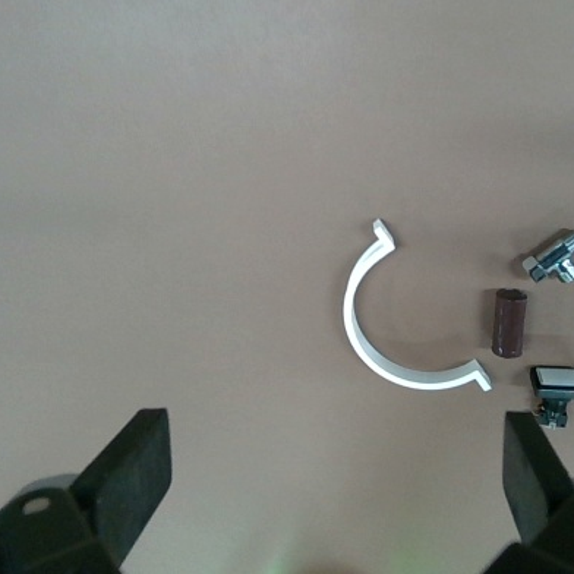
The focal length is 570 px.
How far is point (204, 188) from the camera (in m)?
0.544
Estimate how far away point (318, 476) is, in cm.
62.7
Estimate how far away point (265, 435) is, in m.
0.616
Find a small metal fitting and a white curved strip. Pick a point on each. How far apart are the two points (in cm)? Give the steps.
Small metal fitting: at (551, 259), depth ≈ 52.3 cm
White curved strip: at (470, 372), depth ≈ 55.7 cm
Difference across the image ≈ 13.2 cm
Depth difference = 55.7 − 52.3 = 3.4 cm
Distance = √(difference across the image² + depth difference²) = √(13.2² + 3.4²) = 13.6 cm
